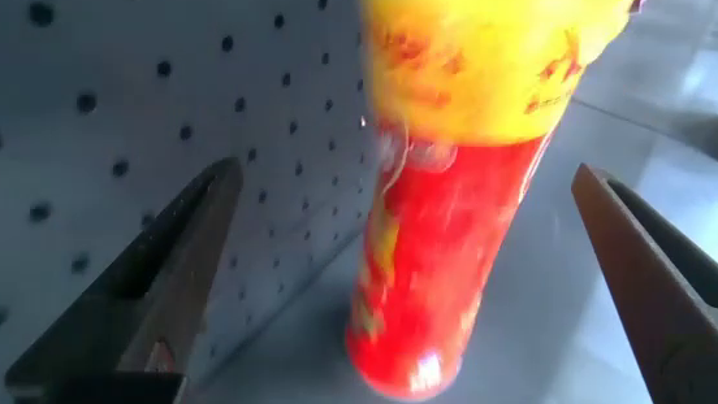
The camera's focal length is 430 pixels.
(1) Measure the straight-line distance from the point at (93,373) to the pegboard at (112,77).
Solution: 0.087 m
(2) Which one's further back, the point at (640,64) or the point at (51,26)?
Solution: The point at (640,64), by depth.
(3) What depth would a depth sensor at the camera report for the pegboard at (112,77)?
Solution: 0.120 m, roughly.
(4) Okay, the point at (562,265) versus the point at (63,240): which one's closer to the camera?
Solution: The point at (63,240) is nearer the lens.
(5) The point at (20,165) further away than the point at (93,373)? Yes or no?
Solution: Yes.
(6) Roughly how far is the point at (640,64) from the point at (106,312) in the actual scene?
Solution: ~0.530 m
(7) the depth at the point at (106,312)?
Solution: Looks like 0.076 m.
